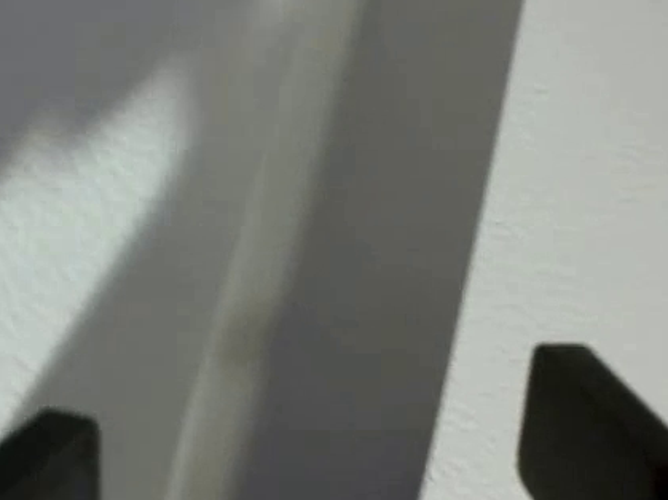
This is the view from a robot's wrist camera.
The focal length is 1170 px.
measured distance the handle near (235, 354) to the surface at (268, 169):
0.8 in
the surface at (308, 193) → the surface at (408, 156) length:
0.6 in
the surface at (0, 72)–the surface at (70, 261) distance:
1.2 in
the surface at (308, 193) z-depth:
4.9 in
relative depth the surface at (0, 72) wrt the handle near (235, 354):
2.0 in
